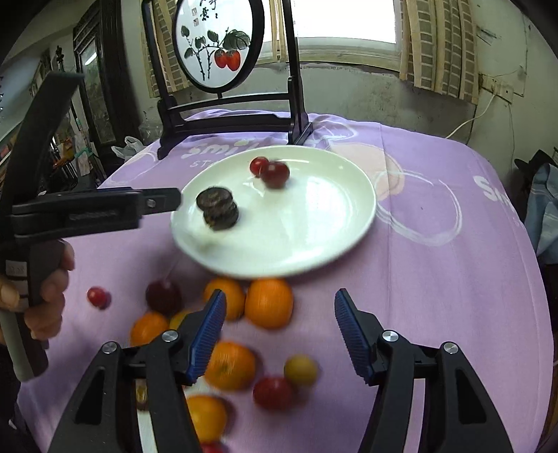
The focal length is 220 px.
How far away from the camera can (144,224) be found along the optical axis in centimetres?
30.2

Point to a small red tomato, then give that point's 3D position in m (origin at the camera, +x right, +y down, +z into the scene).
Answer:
[257,165], at (-0.032, -0.092, 0.325)

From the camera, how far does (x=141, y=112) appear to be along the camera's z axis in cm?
124.7

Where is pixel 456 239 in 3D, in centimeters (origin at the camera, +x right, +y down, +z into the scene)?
(22.1, 1.3, 20.8)

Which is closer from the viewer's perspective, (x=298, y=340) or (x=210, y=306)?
(x=210, y=306)

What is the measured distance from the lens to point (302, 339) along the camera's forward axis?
0.562ft

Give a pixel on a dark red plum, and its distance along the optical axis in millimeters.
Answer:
(275, 174), 294 millimeters

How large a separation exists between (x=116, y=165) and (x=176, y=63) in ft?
3.201

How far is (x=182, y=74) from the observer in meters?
0.886

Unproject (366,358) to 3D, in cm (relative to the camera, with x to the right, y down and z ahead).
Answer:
(3.2, 4.8, 6.6)

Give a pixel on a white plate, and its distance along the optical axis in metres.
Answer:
[316,222], 0.258 metres

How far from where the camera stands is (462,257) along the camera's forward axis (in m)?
0.191

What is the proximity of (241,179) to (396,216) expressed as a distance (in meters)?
0.234

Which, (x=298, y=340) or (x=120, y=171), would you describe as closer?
(x=298, y=340)

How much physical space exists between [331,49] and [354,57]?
0.350 ft

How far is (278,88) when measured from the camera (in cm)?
91.9

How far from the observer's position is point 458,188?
0.875ft

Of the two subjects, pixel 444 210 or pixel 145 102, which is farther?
pixel 145 102

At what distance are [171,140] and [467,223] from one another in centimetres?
64.9

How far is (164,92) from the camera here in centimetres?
42.5
